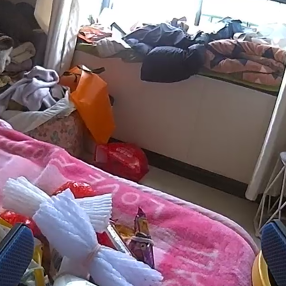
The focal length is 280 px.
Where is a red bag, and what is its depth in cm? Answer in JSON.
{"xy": [120, 157], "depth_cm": 165.6}
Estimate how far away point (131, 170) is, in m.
1.617
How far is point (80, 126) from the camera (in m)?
1.588
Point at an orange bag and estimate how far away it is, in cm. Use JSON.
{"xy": [93, 107], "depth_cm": 157.3}
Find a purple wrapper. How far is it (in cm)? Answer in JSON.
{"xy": [141, 241], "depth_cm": 34.3}
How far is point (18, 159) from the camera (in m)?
0.516
